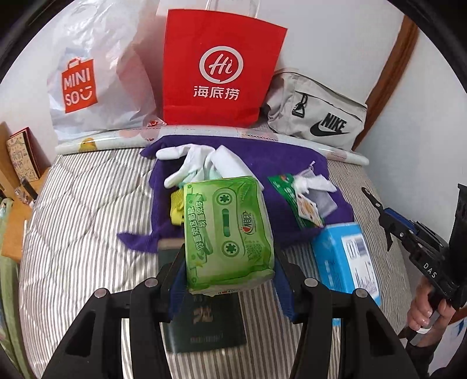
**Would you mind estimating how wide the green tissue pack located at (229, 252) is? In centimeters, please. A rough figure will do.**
5 cm.

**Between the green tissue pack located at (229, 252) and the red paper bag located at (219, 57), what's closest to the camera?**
The green tissue pack.

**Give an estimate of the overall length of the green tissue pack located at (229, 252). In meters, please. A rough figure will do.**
0.07 m.

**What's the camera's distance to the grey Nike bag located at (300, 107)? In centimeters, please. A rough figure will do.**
37 cm.

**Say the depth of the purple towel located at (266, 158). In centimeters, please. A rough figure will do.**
36 cm.

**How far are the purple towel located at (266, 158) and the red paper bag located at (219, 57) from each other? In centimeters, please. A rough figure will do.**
23 cm.

